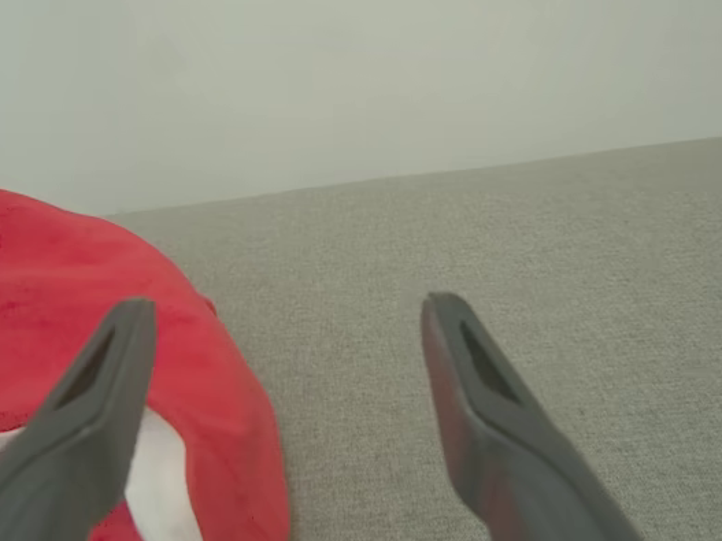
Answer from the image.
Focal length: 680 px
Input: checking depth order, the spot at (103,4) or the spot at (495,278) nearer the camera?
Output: The spot at (495,278)
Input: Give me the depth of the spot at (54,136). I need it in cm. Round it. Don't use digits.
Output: Sixty-four centimetres
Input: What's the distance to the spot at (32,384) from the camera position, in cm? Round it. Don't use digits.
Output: Twenty-two centimetres
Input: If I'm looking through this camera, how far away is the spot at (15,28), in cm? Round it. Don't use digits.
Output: Fifty-nine centimetres
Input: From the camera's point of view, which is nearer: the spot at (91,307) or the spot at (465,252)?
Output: The spot at (91,307)
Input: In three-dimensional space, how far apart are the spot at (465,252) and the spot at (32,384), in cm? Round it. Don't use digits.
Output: Twenty-four centimetres
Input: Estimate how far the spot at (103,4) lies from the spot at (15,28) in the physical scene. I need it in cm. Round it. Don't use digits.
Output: Nine centimetres
